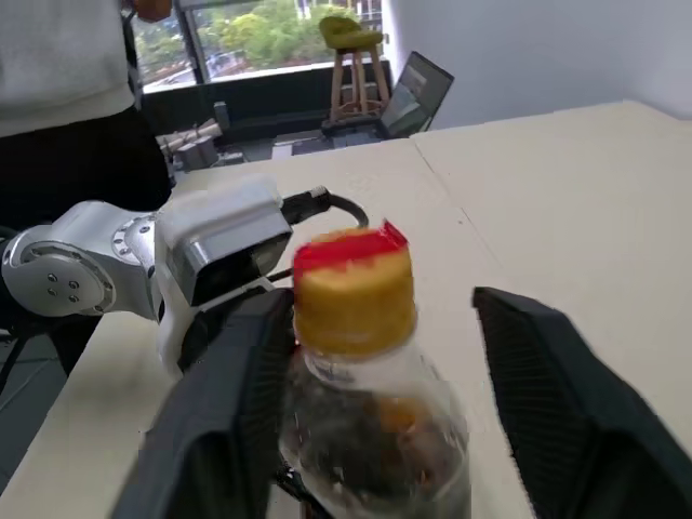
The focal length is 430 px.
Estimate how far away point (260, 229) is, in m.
0.157
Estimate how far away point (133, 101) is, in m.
0.694
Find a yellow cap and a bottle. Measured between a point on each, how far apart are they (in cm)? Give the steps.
Yellow cap: at (354, 302), depth ≈ 9.2 cm
Bottle: at (402, 460), depth ≈ 10.9 cm
Gap across the image ≈ 4.4 cm
Depth gap = 10.9 - 9.2 = 1.7 cm
Distance = √(gap across the image² + depth gap²) = √(4.4² + 1.7²) = 4.7 cm
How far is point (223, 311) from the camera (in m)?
0.188
